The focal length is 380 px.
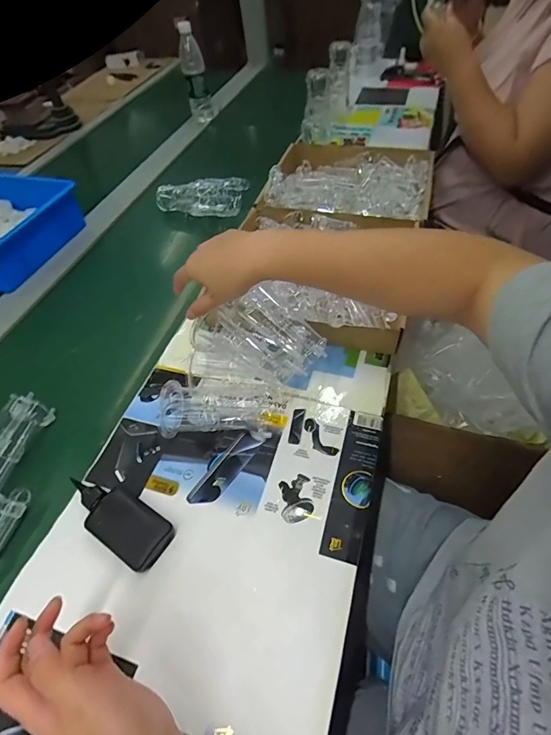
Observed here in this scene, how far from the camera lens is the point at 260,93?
1544mm

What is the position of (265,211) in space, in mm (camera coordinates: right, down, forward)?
(-20, -302, 741)

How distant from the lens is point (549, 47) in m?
0.630

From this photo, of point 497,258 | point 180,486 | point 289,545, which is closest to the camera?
point 497,258

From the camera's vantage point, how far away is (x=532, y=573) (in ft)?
0.786

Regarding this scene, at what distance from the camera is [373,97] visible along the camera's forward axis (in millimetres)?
1306

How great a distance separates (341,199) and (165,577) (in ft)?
2.309

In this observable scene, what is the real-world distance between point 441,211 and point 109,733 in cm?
104.5

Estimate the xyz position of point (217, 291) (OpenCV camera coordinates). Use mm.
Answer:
(-62, -81, 410)

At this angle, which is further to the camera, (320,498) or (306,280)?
(320,498)

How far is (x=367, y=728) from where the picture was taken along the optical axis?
407 mm

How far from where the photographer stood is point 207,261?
0.393m

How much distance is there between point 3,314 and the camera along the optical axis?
716 mm

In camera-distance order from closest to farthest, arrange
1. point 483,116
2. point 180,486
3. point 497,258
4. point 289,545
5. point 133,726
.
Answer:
point 133,726, point 497,258, point 289,545, point 180,486, point 483,116

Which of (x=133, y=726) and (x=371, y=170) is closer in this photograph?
(x=133, y=726)

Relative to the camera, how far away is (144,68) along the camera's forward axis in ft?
5.129

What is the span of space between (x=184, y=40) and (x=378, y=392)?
1136mm

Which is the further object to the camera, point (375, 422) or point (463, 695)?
point (375, 422)

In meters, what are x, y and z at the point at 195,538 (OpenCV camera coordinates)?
(-0.089, 0.189, 0.424)

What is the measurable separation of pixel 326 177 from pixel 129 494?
696 mm

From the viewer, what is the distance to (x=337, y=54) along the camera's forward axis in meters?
0.956

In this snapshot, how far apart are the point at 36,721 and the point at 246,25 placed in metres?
1.987

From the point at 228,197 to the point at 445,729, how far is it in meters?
0.841
